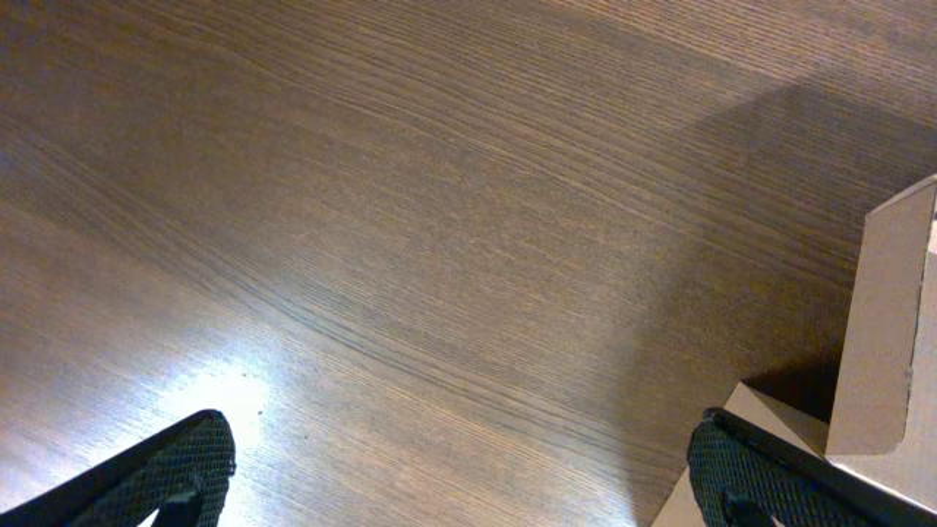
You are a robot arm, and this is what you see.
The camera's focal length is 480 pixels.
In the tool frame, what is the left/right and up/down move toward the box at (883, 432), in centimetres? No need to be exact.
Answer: 17 cm right and 7 cm down
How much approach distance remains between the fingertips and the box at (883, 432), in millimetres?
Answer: 68 mm
